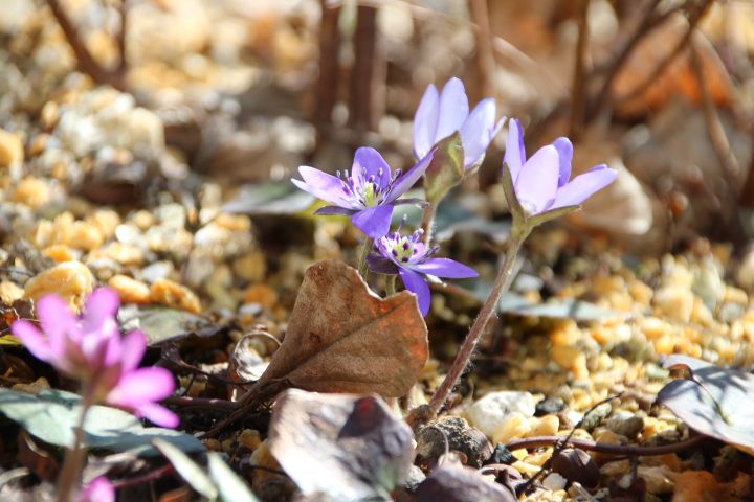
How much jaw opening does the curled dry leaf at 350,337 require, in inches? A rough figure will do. roughly 1 in
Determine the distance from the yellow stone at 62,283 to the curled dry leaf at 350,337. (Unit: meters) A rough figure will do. roughly 0.07 m
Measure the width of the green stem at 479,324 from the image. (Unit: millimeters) roughly 2 mm
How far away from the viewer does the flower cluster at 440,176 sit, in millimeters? roughly 292 mm
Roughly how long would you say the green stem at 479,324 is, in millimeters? roughly 44 mm
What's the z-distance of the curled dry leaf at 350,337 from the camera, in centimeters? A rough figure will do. roughly 28 cm
